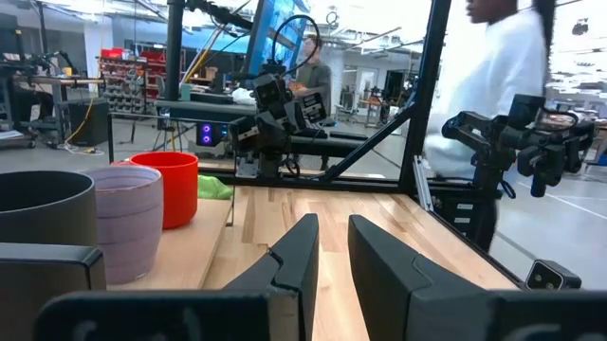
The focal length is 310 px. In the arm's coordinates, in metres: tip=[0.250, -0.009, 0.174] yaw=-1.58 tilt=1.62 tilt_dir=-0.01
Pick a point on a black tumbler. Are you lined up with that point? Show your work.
Black tumbler: at (53, 188)
Where the gripper would land if lowered vertically: below the picture
Offset right in the picture ≈ -0.178 m
Offset up in the picture ≈ 0.094 m
Picture right, in the arm's axes = (cos(yaw), sin(yaw)) = (cos(-1.58), sin(-1.58)) = (-0.009, -1.000)
Picture up, in the arm's axes = (-sin(yaw), cos(yaw)) = (1.000, -0.009)
Move = offset right × picture right + offset up × picture up = -0.178 × (-0.009, -1.000) + 0.094 × (1.000, -0.009) = (0.096, 0.177) m
New position = tip + move = (0.250, -0.009) + (0.096, 0.177) = (0.346, 0.168) m
Distance to move = √(0.096² + 0.177²) = 0.201 m
Lined up (within 0.02 m)? 0.201 ≥ 0.02, so no
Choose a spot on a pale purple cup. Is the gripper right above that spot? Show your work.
Pale purple cup: at (127, 221)
Where the gripper would land if lowered vertically: below the picture
Offset right in the picture ≈ -0.166 m
Offset up in the picture ≈ 0.158 m
Picture right, in the arm's axes = (cos(yaw), sin(yaw)) = (cos(-1.58), sin(-1.58)) = (-0.009, -1.000)
Picture up, in the arm's axes = (-sin(yaw), cos(yaw)) = (1.000, -0.009)
Move = offset right × picture right + offset up × picture up = -0.166 × (-0.009, -1.000) + 0.158 × (1.000, -0.009) = (0.159, 0.165) m
New position = tip + move = (0.250, -0.009) + (0.159, 0.165) = (0.409, 0.156) m
Distance to move = √(0.159² + 0.165²) = 0.229 m
Lined up (within 0.02 m)? 0.229 ≥ 0.02, so no
